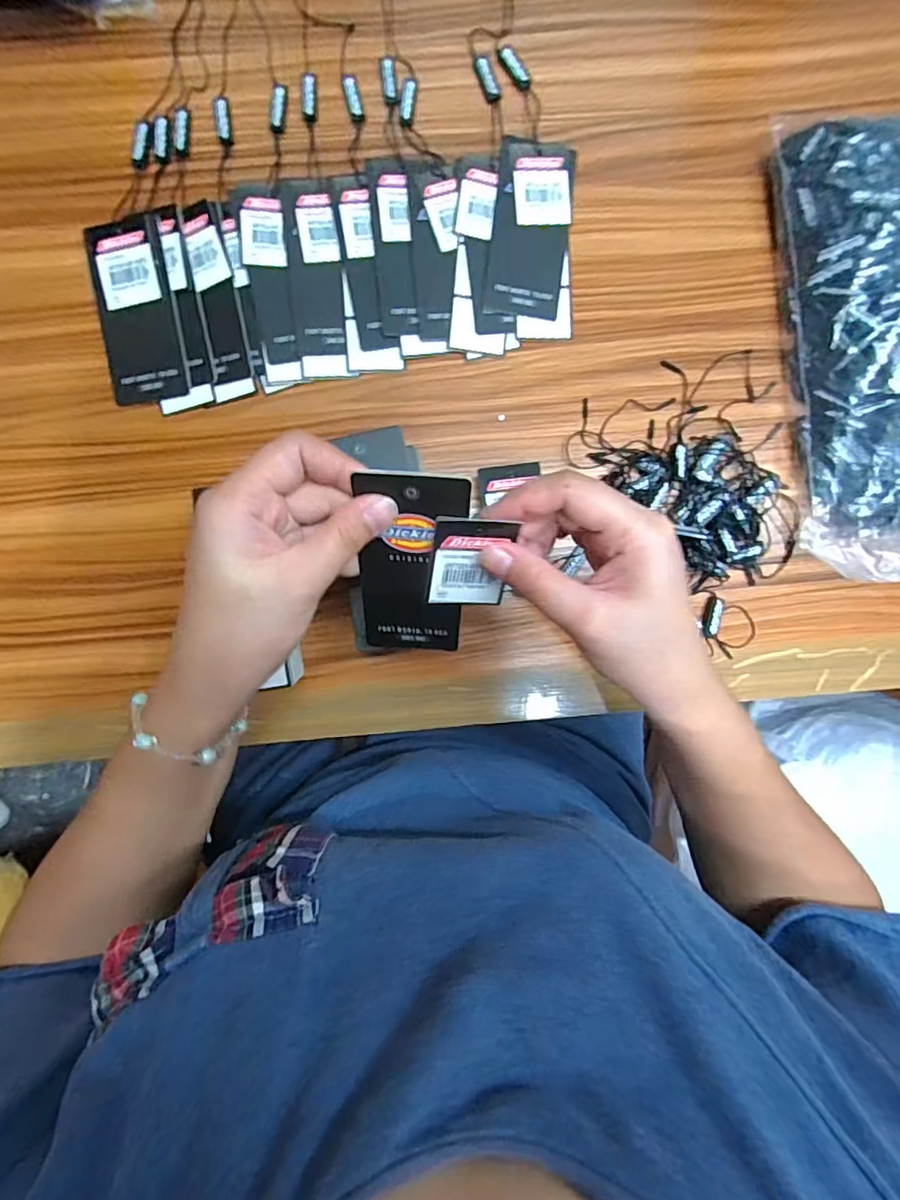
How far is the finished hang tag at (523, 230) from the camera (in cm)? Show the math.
Opposite edges: (535, 142), (515, 318)
Real size ≈ 11.2 cm
Size in pixels = sqrt((535 - 515)^2 + (318 - 142)^2) = 177 px
Focal length ≈ 540 px
Distance from the camera = focal length * real size / size in pixels = 540 * 11.2 / 177 = 34.2 cm
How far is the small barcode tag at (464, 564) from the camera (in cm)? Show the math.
Opposite edges: (434, 536), (518, 536)
Real size ≈ 3.9 cm
Size in pixels = 518 - 434 = 84 px
Distance from the camera = focal length * real size / size in pixels = 540 * 3.9 / 84 = 25.1 cm
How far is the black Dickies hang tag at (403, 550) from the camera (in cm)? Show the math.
Opposite edges: (408, 473), (408, 649)
Real size ≈ 8.3 cm
Size in pixels = 649 - 473 = 176 px
Distance from the camera = focal length * real size / size in pixels = 540 * 8.3 / 176 = 25.5 cm
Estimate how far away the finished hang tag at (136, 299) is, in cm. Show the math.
Opposite edges: (119, 220), (156, 404)
Real size ≈ 11.6 cm
Size in pixels = sqrt((156 - 119)^2 + (404 - 220)^2) = 188 px
Distance from the camera = focal length * real size / size in pixels = 540 * 11.6 / 188 = 33.3 cm
